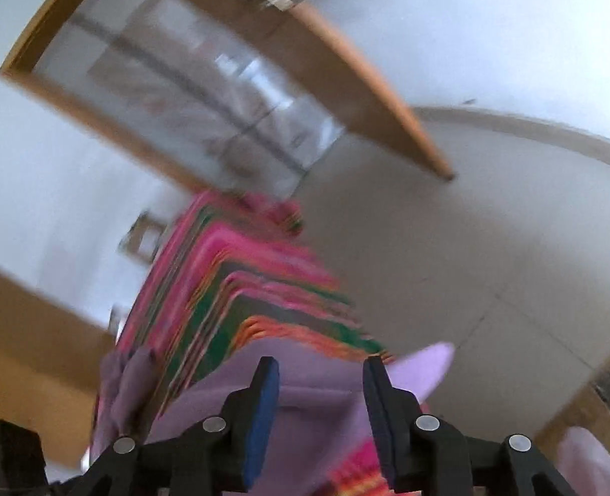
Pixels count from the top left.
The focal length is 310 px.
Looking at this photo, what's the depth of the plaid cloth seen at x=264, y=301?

Approximately 277mm.

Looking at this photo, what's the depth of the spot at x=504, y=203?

Approximately 841mm.

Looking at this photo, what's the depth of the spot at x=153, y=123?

Approximately 1525mm.

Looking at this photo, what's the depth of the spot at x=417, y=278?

Approximately 978mm.

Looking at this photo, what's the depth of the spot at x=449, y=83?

Approximately 1017mm.

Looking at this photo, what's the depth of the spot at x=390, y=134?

Approximately 1193mm.

